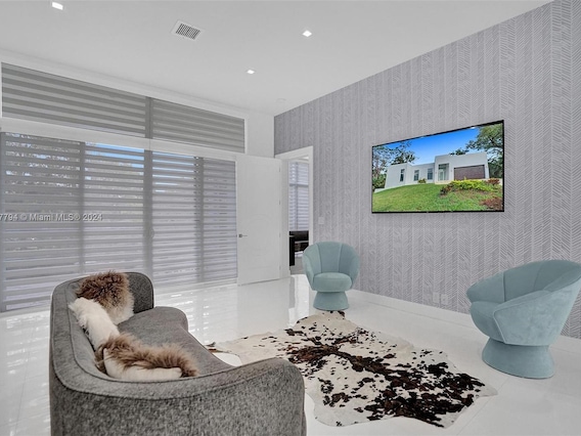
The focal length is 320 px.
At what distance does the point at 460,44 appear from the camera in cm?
346

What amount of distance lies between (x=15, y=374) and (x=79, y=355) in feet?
7.29

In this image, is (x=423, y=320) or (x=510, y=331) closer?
(x=510, y=331)

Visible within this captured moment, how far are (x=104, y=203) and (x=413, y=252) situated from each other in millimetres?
4063

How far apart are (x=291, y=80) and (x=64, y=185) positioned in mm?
3237

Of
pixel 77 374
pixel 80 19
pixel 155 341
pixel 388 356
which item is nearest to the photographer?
pixel 77 374

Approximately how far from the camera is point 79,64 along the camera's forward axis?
13.5ft

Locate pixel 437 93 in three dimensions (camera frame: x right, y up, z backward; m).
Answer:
(1.68, 1.42, -3.67)

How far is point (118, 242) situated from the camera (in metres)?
4.51

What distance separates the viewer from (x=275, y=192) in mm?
5947

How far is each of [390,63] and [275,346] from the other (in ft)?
11.6

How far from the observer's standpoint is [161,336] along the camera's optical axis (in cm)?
199

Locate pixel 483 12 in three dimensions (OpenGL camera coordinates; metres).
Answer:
(1.81, 1.93, -3.00)

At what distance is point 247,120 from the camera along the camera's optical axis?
584 cm

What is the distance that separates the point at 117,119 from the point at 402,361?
4601 millimetres

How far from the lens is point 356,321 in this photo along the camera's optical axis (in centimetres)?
353

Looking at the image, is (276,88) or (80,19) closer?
(80,19)

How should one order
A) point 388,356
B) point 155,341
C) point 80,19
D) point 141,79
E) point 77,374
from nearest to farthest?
point 77,374 < point 155,341 < point 388,356 < point 80,19 < point 141,79

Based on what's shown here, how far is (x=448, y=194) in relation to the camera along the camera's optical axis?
351 centimetres

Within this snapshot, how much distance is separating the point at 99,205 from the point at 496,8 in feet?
16.4

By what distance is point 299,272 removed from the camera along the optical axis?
6700 mm

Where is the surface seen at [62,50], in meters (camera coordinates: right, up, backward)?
(-2.59, 1.91, -3.77)

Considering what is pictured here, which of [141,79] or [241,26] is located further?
[141,79]
